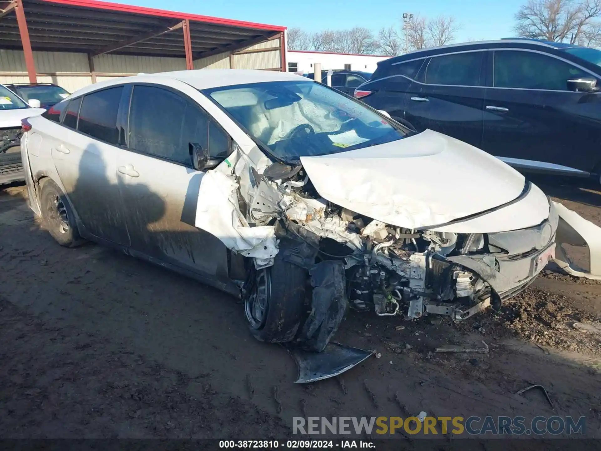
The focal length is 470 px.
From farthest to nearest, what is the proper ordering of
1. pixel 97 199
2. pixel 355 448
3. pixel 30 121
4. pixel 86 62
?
pixel 86 62, pixel 30 121, pixel 97 199, pixel 355 448

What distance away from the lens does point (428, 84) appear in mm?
6762

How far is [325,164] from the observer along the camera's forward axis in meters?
3.08

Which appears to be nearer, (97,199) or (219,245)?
(219,245)

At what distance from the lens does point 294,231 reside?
10.2 feet

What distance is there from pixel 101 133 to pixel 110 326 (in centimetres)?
173

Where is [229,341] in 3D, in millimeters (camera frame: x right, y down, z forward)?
(-502, 820, 3334)

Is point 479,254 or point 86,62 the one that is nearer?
point 479,254

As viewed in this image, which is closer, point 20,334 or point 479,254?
point 479,254

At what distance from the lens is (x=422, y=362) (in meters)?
2.99

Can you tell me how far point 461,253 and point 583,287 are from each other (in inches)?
64.5

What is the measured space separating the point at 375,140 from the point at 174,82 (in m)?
1.68

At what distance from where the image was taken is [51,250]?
5109 millimetres

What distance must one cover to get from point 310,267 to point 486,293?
1.11 meters

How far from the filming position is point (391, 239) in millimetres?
2998

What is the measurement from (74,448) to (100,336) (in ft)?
3.71

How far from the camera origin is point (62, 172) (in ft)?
14.9

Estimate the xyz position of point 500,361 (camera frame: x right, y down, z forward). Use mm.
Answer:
(1251, 851, 2963)

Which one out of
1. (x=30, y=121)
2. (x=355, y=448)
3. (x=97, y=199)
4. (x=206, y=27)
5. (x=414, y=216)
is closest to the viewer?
(x=355, y=448)

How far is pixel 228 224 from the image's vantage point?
3.12 m

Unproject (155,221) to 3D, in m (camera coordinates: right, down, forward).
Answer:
(-1.15, -0.03, 3.75)

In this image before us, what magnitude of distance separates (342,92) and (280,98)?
3.02 ft

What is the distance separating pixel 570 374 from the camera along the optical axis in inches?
110
